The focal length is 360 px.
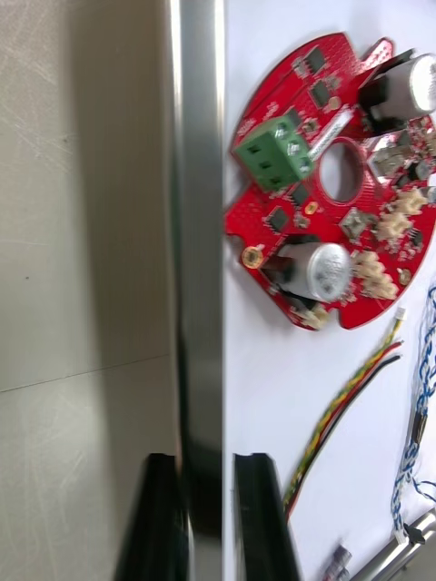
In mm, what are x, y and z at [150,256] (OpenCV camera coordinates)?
(-19, -11, 112)

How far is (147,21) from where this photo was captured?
9.4cm

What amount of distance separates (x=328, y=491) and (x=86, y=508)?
0.489 feet

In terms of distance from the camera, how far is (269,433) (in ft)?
0.559

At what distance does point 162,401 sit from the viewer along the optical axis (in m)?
0.129

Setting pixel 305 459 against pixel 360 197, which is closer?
pixel 360 197

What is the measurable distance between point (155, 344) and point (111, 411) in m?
0.027

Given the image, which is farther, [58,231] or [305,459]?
[305,459]

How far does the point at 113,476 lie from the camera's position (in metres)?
0.127

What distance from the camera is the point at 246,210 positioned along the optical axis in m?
0.123

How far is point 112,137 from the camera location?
9.7 cm

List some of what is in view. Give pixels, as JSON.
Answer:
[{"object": "round red circuit board", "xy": [331, 182]}]

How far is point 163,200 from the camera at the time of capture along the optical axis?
109 mm

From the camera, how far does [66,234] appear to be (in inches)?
3.86

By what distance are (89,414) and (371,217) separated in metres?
0.127

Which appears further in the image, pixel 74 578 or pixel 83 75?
pixel 74 578

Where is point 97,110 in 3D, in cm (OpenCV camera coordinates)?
(-3.0, -4.7, 9.4)
